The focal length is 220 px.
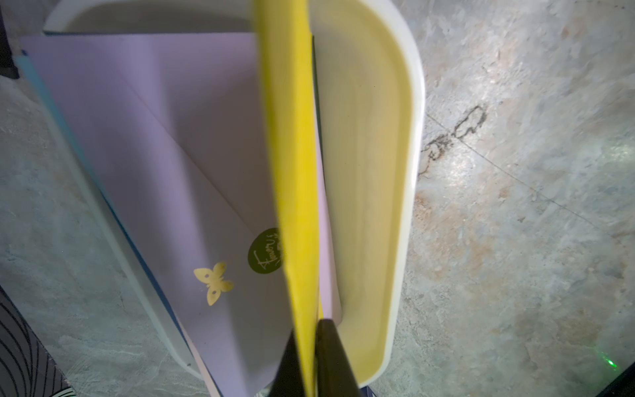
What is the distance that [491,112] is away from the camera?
15.1cm

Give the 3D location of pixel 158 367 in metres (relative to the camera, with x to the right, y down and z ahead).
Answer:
(-0.223, 0.222, 0.319)

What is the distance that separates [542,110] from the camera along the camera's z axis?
0.149 m

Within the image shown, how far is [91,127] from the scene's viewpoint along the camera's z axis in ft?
0.265

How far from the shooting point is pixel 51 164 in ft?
0.610

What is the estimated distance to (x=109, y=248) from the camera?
0.223 metres

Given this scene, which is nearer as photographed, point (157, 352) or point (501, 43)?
point (501, 43)

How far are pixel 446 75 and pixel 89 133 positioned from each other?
18.7cm

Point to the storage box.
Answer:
[411,137]

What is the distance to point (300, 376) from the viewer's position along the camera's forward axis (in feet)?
0.206

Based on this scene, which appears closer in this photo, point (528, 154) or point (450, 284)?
point (528, 154)

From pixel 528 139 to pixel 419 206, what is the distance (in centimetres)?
8.3

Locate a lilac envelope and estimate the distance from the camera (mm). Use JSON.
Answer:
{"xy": [154, 137], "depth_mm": 87}

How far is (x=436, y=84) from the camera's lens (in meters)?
0.146

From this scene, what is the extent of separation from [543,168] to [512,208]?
0.034 metres

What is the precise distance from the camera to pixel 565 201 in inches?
6.90

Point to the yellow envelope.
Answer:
[292,137]

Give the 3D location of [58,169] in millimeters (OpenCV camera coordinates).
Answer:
(-216, -26, 188)

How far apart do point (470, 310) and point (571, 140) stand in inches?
6.56
